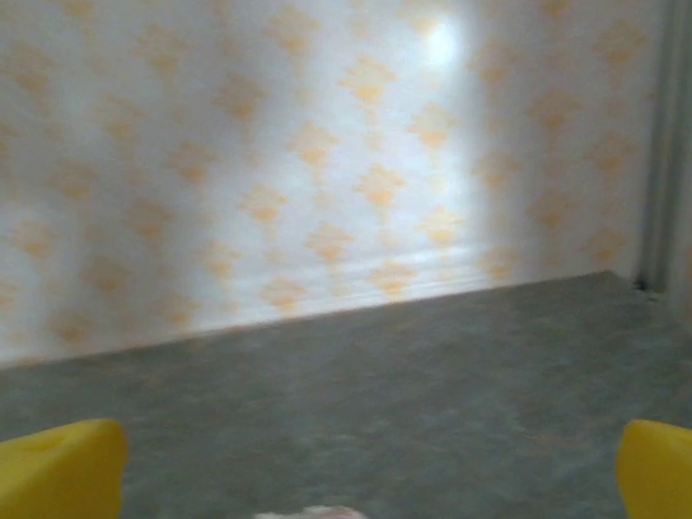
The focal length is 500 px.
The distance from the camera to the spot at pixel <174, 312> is 0.66 metres.
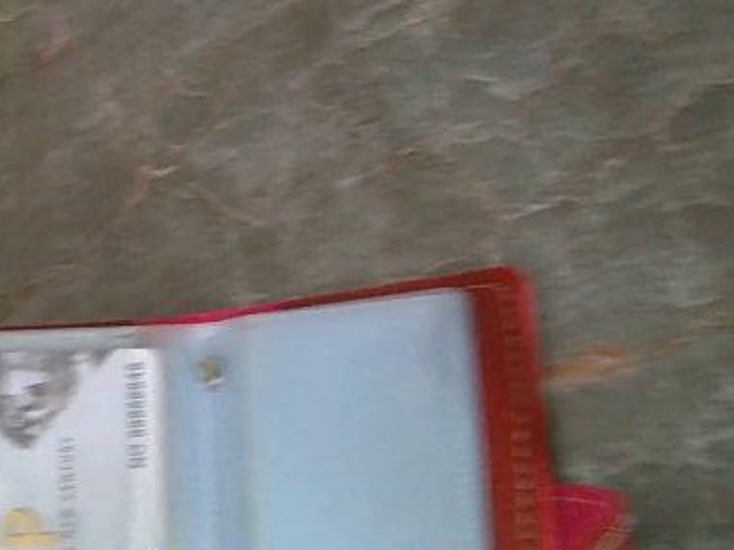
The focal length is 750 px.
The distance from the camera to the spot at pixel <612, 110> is 0.15 metres.
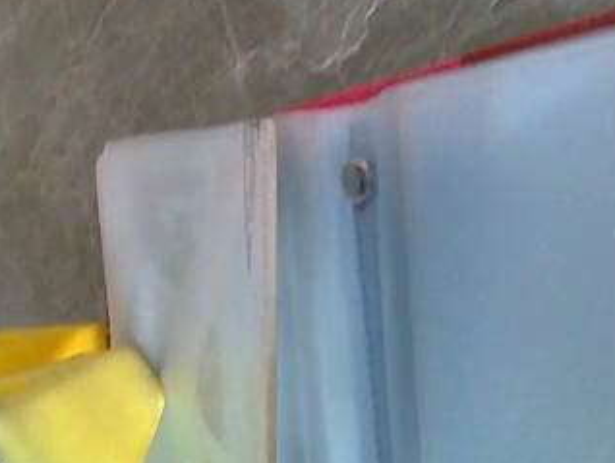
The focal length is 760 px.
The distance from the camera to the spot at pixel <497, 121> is 0.10 metres.
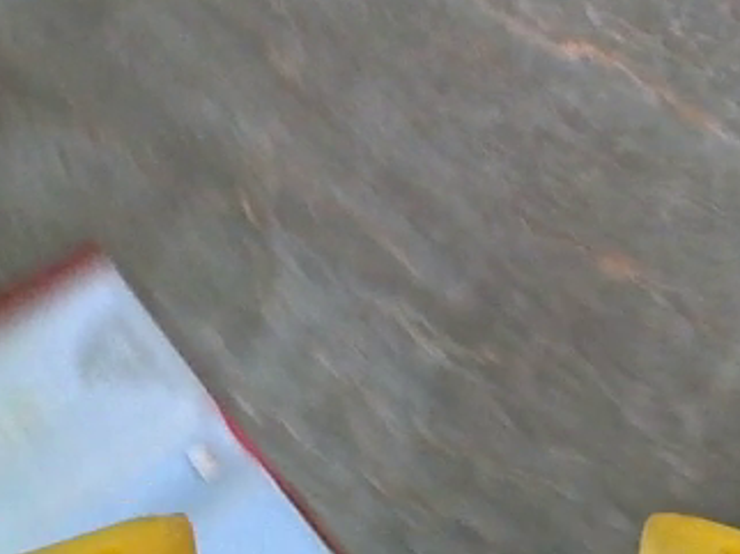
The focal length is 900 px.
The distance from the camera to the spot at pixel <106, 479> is 0.27 metres.
